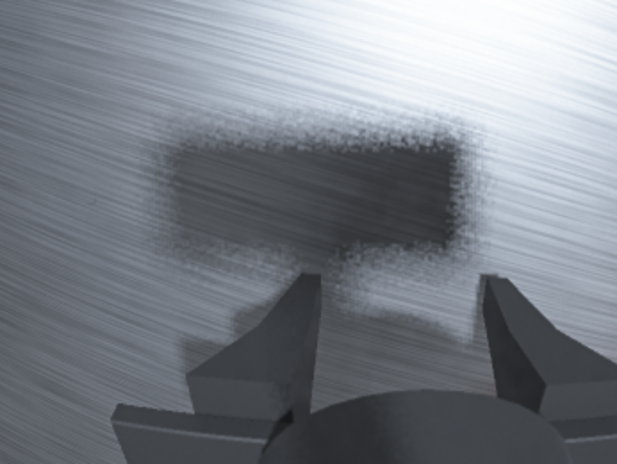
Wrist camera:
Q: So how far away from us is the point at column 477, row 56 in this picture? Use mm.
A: ~151 mm
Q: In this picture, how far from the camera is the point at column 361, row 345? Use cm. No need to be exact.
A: ~19 cm
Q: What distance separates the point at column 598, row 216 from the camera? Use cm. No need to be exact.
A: ~16 cm
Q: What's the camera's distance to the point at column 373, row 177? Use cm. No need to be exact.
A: ~17 cm
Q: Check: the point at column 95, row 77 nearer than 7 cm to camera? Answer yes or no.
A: no
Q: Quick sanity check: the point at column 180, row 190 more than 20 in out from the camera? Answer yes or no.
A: no
